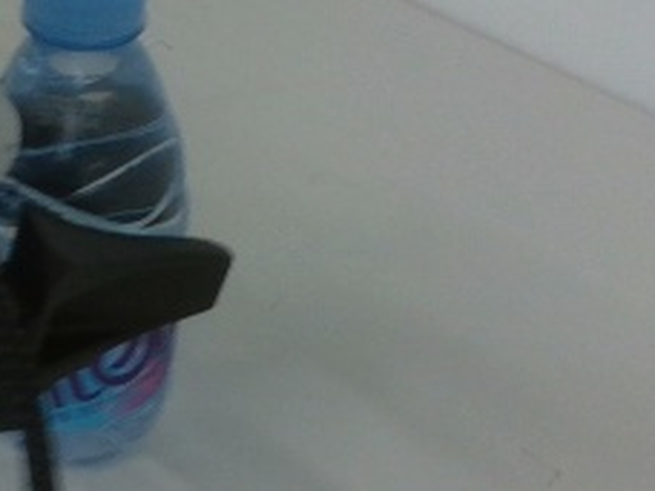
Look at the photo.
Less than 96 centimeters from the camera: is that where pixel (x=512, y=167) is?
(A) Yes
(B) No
(A) Yes

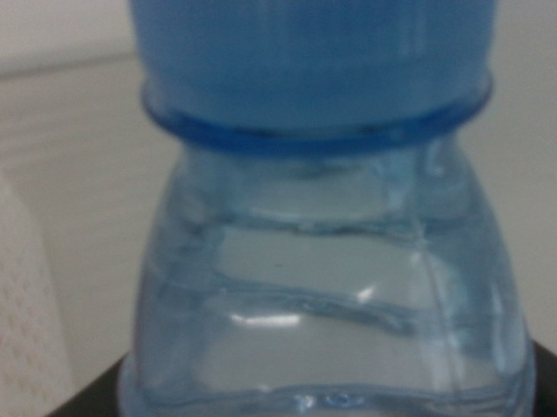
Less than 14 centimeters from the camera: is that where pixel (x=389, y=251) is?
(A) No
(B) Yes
(A) No

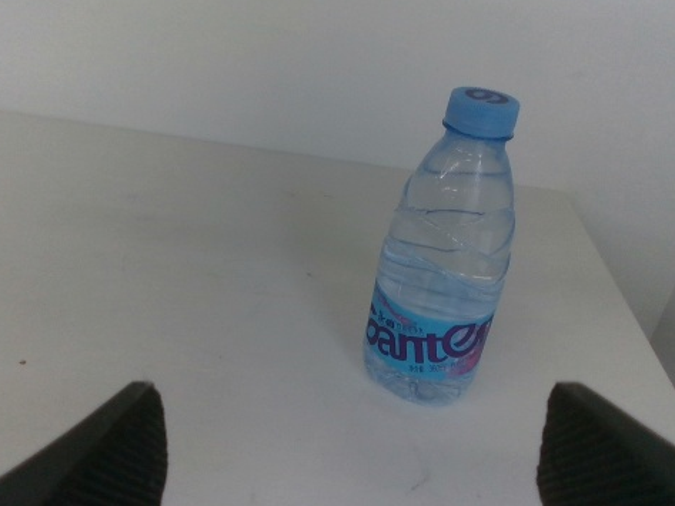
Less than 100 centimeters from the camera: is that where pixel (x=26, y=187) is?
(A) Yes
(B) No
(A) Yes

